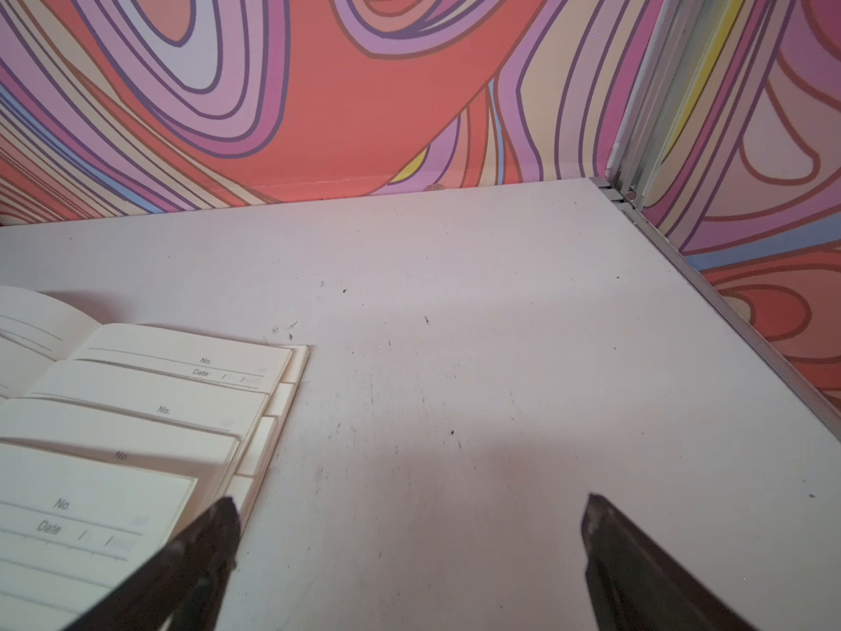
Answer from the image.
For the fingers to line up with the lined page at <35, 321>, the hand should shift 274 mm left.
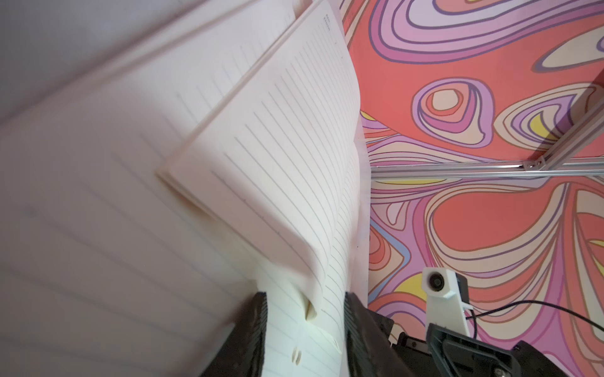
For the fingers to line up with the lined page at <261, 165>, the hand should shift 18 mm left.
